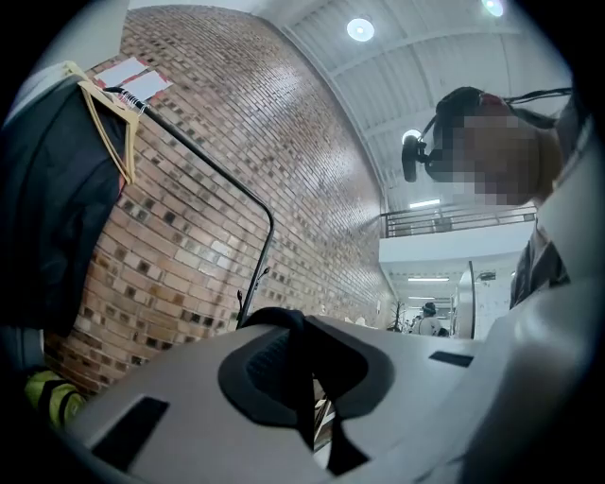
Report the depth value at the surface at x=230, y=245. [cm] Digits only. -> 72.5
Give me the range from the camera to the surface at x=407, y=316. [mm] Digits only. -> 4686
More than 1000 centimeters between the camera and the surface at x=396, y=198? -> no
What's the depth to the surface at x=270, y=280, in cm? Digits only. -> 90.8
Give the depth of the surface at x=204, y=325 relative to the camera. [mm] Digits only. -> 569
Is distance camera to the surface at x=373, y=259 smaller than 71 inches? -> no
